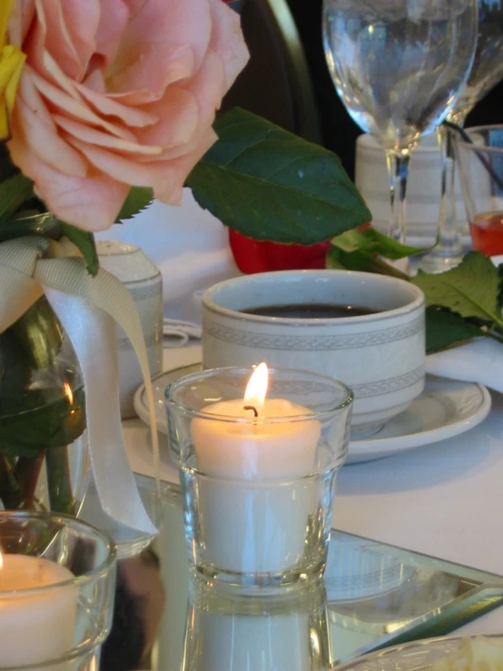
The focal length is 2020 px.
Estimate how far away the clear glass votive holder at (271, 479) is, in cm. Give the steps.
Endpoints: (247, 368), (247, 590)
Actual size ≈ 7.8 cm
Size in the image = 590 - 368 = 222 px
Distance = focal length × actual size / size in the image = 2020 × 7.8 / 222 = 71.0 cm
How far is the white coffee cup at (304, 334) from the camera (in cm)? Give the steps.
Endpoints: (202, 353), (426, 353)
Actual size ≈ 8.9 cm
Size in the image = 426 - 202 = 224 px
Distance = focal length × actual size / size in the image = 2020 × 8.9 / 224 = 80.3 cm
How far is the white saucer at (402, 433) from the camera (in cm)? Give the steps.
Endpoints: (133, 395), (488, 415)
Actual size ≈ 15.1 cm
Size in the image = √((488 - 133)² + (415 - 395)²) = 356 px
Distance = focal length × actual size / size in the image = 2020 × 15.1 / 356 = 85.7 cm
